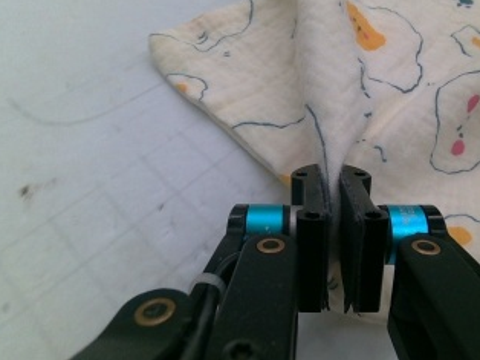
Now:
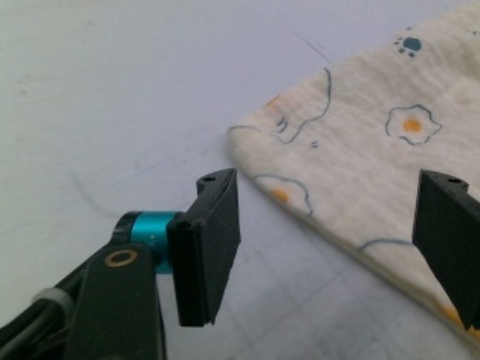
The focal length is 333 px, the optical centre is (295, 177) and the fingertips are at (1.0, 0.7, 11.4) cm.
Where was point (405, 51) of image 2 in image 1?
out of view
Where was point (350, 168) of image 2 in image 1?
[253, 73]
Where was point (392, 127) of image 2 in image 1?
[297, 41]
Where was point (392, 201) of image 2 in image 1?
[279, 98]
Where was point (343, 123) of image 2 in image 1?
[257, 40]
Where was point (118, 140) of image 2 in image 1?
[48, 68]
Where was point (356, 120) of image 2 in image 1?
[270, 38]
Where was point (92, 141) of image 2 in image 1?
[23, 72]
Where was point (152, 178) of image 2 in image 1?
[82, 93]
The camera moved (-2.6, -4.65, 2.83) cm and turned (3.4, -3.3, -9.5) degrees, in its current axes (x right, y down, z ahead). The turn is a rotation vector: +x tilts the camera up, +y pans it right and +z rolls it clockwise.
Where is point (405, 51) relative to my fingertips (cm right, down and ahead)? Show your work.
Same point in image 1: out of view, so can't triangulate
Depth ≈ 20.2 cm
Right of the camera = (x - centre x) · depth / focal length = (405 - 295) · 20.2 / 333 = 6.7 cm
Down from the camera = (y - centre y) · depth / focal length = (51 - 177) · 20.2 / 333 = -7.6 cm
Offset = (right, down, depth) - fingertips = (6.7, -7.6, 20.2) - (1.0, 0.7, 11.4) = (5.7, -8.3, 8.8) cm
Between the fingers? no
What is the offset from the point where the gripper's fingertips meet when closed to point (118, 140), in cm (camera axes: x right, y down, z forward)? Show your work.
Same point in image 1: (48, 68)
Lens distortion: small
Corrected for the turn = (48, 68) rotated by (-3.4, 3.3, 9.5) degrees = (99, 58)
Shift in y = 58 - 140 = -82 px
Pixels from centre = 58 - 177 = -119 px
Depth = (focal length · move down - pixels from centre · move ahead) / shift = (333 · (-4.65) - (-119) · 2.83) / (-82) = (-1548.45 - (-336.77)) / (-82) = -1211.68 / (-82) = 14.8 cm
Right of the camera = (x - centre x) · depth / focal length = (118 - 295) · 14.8 / 333 = -7.9 cm
Down from the camera = (y - centre y) · depth / focal length = (140 - 177) · 14.8 / 333 = -1.6 cm
Offset = (right, down, depth) - fingertips = (-7.9, -1.6, 14.8) - (1.0, 0.7, 11.4) = (-8.9, -2.3, 3.4) cm
Between the fingers? no
